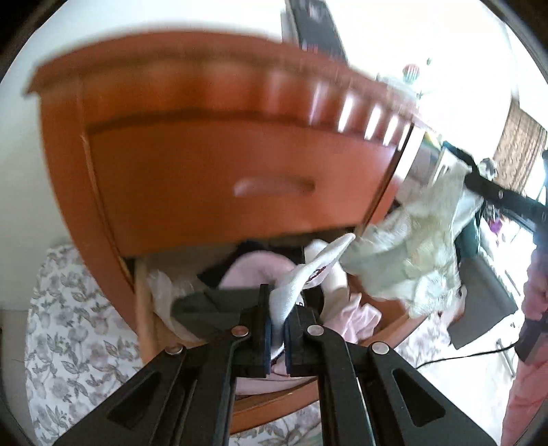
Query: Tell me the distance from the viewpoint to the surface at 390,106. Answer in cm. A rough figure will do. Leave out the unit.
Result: 17
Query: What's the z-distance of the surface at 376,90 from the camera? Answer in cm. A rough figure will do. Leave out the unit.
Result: 14
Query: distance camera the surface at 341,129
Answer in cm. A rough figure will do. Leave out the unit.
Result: 18
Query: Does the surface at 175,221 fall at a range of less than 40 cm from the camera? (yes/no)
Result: yes
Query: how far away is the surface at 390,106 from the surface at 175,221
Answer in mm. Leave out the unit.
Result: 248
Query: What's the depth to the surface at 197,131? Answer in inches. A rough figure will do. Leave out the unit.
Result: 5
